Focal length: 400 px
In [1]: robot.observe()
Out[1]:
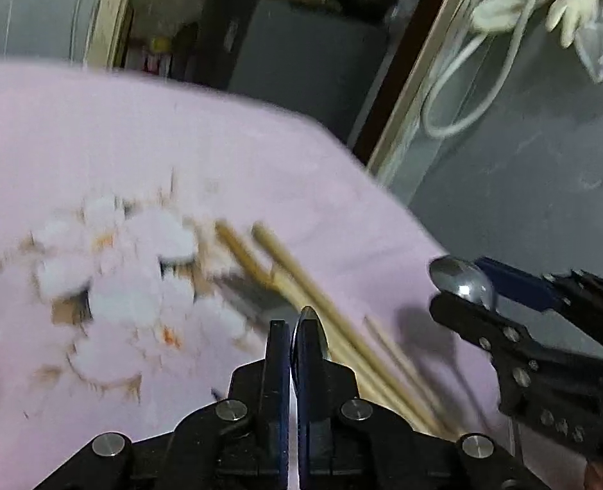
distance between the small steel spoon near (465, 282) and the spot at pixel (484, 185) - 0.742 m.
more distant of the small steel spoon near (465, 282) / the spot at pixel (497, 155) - The spot at pixel (497, 155).
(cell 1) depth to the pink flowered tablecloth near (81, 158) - 0.255 m.
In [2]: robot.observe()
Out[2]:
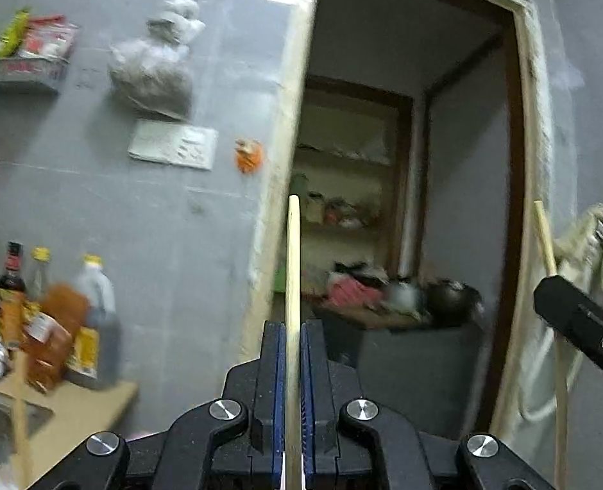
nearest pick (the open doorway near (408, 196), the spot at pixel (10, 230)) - The spot at pixel (10, 230).
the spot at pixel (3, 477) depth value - 0.290 m.
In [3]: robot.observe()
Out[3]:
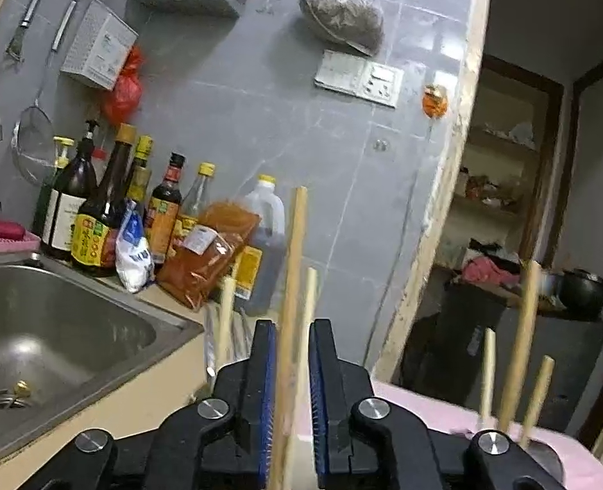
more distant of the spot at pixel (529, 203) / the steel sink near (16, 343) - The spot at pixel (529, 203).
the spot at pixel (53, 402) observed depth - 0.259 m.
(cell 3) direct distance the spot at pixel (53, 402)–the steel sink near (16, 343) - 0.374 m.
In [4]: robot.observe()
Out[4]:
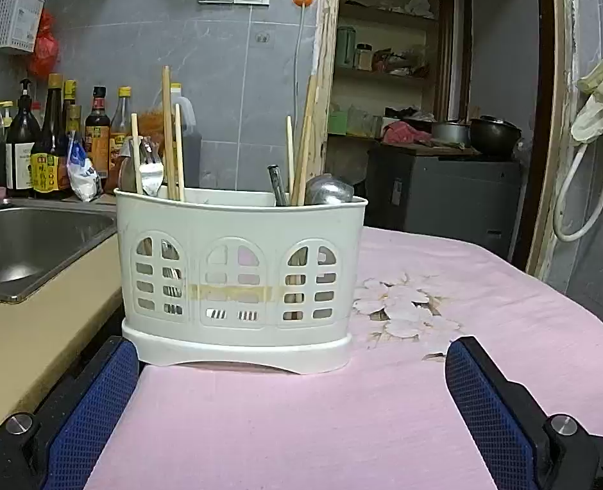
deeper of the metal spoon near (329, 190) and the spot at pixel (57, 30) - The spot at pixel (57, 30).
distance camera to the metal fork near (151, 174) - 0.298 m.
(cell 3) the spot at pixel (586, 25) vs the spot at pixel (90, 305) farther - The spot at pixel (586, 25).
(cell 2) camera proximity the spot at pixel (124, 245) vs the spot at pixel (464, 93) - The spot at pixel (124, 245).
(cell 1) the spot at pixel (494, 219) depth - 0.819 m.
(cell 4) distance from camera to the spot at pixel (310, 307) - 0.278 m.
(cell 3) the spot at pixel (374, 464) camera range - 0.071 m.
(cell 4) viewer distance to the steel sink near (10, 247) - 0.639 m.
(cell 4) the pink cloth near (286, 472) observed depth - 0.187 m.
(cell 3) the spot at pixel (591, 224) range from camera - 1.371 m.
